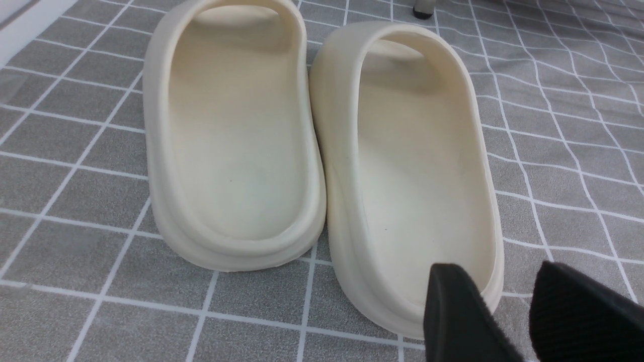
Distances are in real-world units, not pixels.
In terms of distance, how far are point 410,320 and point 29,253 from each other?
0.206 meters

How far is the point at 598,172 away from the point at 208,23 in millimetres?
349

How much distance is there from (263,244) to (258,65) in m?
0.156

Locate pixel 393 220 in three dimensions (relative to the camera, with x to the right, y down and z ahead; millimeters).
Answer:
(44, 22, 290)

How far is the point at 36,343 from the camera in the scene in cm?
21.5

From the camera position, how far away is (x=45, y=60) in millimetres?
371

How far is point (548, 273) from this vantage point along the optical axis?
11.1 centimetres

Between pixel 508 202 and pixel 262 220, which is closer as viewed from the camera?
pixel 262 220

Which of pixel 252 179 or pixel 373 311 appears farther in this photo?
pixel 252 179

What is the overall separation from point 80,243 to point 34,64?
19.2 cm

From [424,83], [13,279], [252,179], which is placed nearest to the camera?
[13,279]

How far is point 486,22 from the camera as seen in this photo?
0.583 m

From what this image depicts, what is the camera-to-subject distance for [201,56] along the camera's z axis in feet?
1.090

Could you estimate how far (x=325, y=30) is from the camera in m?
0.485

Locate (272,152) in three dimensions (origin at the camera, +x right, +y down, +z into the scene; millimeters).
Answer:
(-34, -23, 297)

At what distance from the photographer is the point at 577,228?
0.344m

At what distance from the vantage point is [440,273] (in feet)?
0.350

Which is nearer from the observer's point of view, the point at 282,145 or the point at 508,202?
the point at 282,145

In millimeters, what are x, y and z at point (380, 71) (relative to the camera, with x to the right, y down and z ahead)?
(43, -89, 350)

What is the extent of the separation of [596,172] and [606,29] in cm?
35.9

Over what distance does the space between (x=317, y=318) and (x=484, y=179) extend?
137 mm

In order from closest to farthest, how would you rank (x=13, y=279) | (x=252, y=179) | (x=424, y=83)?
(x=13, y=279)
(x=252, y=179)
(x=424, y=83)

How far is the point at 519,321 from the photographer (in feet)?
0.908
